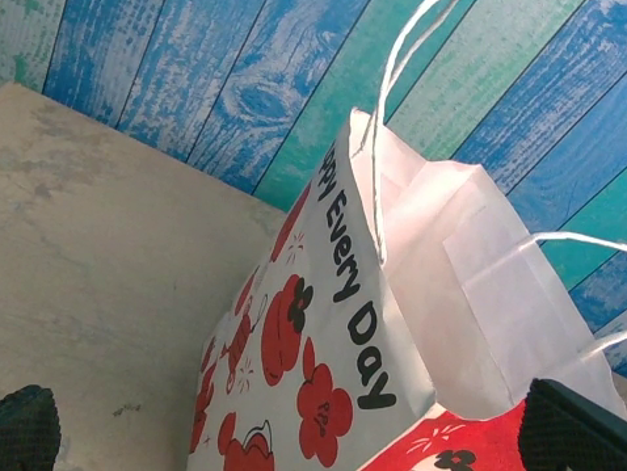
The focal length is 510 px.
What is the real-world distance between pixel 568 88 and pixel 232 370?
50.0 centimetres

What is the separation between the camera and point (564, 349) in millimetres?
258

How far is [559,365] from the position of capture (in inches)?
10.12

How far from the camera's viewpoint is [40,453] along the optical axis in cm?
8.7

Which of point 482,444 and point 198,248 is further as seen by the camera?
point 198,248

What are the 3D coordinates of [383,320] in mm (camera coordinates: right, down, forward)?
(26, 31, 191)

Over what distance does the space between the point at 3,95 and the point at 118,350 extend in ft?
1.111

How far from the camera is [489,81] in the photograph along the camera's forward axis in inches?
23.12

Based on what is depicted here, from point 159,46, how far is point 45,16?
12.8cm

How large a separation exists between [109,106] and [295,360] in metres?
0.488

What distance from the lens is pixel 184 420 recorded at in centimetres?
40.0

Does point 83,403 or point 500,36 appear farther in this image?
point 500,36

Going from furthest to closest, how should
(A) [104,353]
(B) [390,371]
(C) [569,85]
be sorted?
(C) [569,85], (A) [104,353], (B) [390,371]

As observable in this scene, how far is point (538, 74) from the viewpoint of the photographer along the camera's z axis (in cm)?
58.1

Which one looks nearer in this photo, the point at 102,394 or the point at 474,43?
the point at 102,394

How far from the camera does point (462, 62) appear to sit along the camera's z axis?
1.885 ft

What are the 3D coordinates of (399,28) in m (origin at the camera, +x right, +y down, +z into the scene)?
(0.092, -0.223, 0.554)

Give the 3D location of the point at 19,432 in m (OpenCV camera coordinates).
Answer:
(-0.048, 0.032, 0.080)

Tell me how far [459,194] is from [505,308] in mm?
86

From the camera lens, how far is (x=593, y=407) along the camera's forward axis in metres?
0.081

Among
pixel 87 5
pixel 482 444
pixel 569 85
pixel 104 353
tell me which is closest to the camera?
pixel 482 444

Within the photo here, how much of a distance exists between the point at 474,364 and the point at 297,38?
1.333 feet

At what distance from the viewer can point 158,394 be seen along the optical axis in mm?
403
